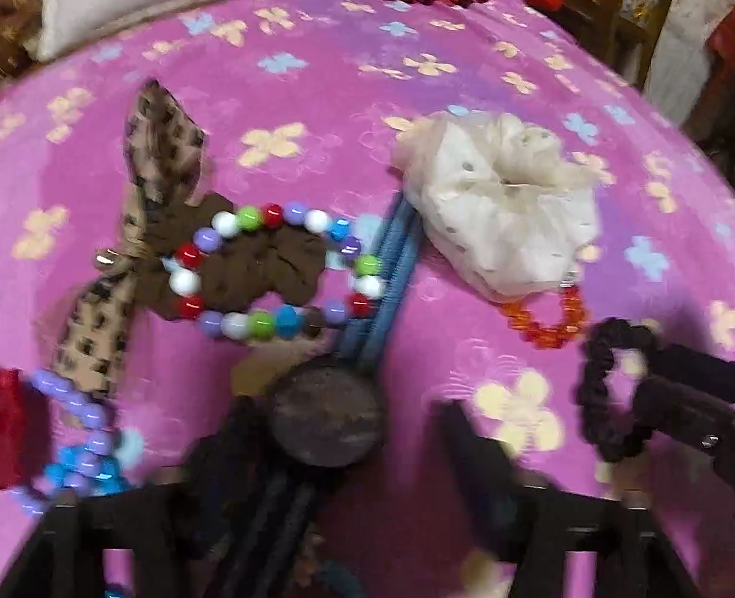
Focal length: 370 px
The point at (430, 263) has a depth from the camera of 6.5 inches.
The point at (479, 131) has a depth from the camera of 6.6 inches.
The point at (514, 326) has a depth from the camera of 6.0 inches.
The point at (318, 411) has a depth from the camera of 4.5 inches.
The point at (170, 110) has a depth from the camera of 5.3 inches.
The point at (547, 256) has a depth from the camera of 5.4 inches.
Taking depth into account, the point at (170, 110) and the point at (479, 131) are 5.8 inches apart.
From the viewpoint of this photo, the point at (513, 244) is 5.4 inches away.
